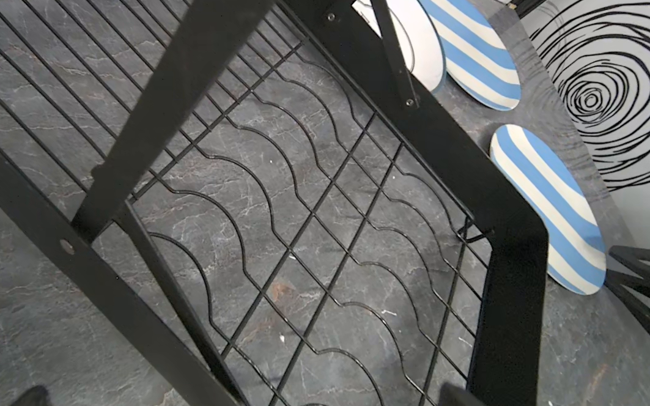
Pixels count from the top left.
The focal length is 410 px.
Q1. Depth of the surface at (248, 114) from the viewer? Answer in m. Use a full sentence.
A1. Measured from the camera, the surface at (248, 114) is 0.31 meters away.

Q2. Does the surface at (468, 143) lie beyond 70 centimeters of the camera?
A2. No.

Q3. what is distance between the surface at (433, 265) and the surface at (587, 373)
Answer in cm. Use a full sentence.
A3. Measured point to point, the surface at (433, 265) and the surface at (587, 373) are 22 centimeters apart.

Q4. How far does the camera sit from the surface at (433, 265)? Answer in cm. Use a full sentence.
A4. In camera coordinates, the surface at (433, 265) has a depth of 38 centimeters.

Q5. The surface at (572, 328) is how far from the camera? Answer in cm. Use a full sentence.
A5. From the viewpoint of this photo, the surface at (572, 328) is 50 centimeters away.

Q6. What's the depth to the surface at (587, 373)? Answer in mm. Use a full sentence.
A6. Along the camera's viewing axis, the surface at (587, 373) is 484 millimeters out.

